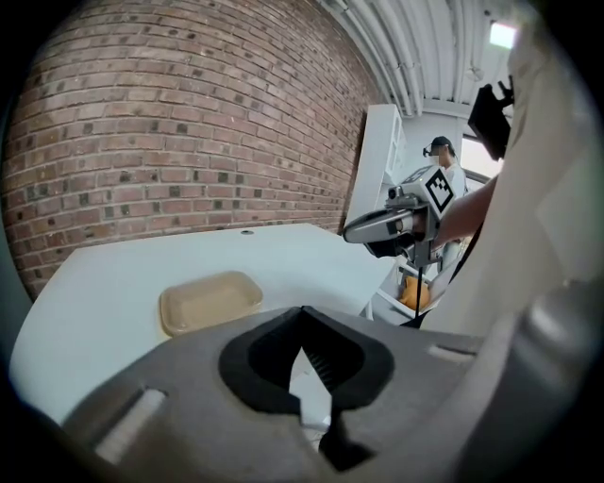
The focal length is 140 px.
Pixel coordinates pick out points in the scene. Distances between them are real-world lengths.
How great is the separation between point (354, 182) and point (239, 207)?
44.39 inches

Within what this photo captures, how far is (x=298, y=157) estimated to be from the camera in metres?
0.750

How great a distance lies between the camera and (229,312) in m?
0.225

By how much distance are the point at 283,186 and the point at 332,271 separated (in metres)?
0.544

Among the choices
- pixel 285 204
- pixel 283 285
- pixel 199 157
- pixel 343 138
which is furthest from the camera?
pixel 343 138

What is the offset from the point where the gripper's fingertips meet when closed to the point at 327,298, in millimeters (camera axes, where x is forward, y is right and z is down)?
(211, 51, 88)

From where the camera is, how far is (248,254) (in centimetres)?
44.5

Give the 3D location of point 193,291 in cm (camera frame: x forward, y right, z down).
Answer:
(22.2, -20.4, 10.0)

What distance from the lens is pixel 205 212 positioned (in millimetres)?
522

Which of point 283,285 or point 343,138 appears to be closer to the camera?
point 283,285

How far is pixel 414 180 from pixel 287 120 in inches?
28.16

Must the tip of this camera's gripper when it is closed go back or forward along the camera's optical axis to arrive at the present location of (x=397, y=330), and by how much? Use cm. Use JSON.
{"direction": "back", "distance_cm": 5.5}

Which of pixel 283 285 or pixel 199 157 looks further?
pixel 199 157

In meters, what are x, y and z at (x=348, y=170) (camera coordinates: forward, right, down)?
(1.153, 0.410, -0.610)

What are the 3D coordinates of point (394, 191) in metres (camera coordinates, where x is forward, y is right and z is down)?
(0.229, 0.171, -0.089)

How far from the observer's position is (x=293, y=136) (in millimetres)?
667

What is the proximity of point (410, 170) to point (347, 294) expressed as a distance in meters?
2.046

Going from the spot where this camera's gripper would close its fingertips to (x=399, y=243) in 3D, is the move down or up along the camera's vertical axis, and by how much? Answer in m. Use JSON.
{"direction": "up", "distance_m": 0.044}

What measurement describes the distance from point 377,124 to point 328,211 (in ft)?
2.894

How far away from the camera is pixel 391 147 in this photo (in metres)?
0.931

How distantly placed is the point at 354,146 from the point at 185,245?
1.384 m

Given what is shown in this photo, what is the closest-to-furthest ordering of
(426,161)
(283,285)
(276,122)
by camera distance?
(283,285) < (276,122) < (426,161)

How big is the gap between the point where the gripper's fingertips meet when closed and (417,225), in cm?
21.3

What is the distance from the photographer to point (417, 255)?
0.214 m

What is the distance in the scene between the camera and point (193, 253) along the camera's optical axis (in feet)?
1.220

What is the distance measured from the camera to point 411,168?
1.497 m

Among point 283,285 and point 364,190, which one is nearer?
point 283,285
